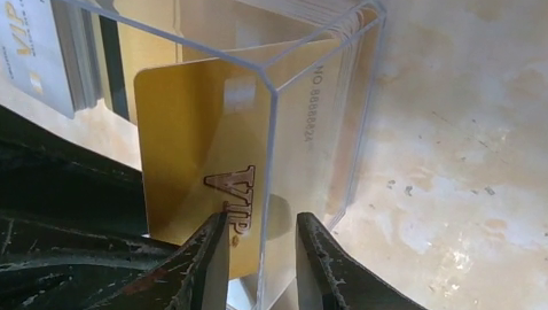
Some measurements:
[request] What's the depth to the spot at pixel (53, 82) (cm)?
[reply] 23.1 cm
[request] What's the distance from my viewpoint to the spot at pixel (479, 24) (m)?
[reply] 0.136 m
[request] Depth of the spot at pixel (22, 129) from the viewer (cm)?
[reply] 11.6 cm
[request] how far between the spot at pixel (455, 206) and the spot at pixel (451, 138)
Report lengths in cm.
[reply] 2.7 cm
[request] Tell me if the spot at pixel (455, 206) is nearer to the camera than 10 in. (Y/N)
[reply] Y
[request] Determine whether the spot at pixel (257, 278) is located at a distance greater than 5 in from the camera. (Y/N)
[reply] Y
